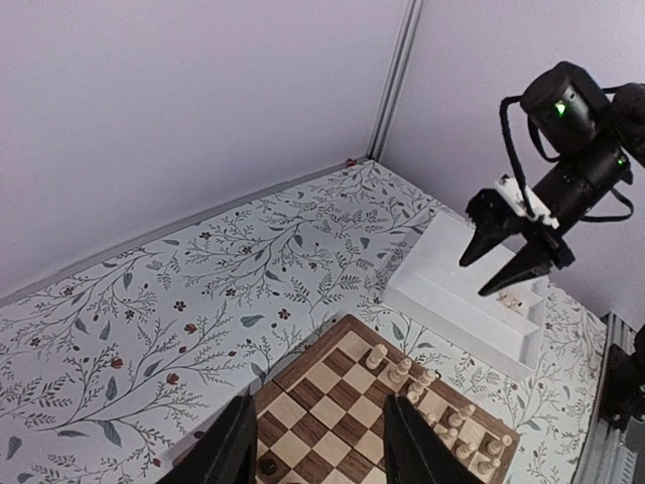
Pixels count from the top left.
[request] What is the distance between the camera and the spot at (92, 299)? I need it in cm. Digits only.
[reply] 39.9
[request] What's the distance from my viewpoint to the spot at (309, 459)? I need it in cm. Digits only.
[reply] 29.2
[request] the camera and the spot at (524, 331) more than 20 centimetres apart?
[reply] Yes
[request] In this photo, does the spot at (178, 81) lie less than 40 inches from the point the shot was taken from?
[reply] Yes
